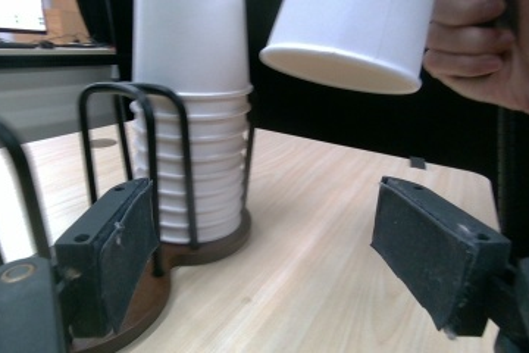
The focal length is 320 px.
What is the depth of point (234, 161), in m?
0.234
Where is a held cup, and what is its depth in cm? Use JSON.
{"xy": [354, 36], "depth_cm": 14.6}
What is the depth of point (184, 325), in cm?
18.7
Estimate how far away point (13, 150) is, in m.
0.114
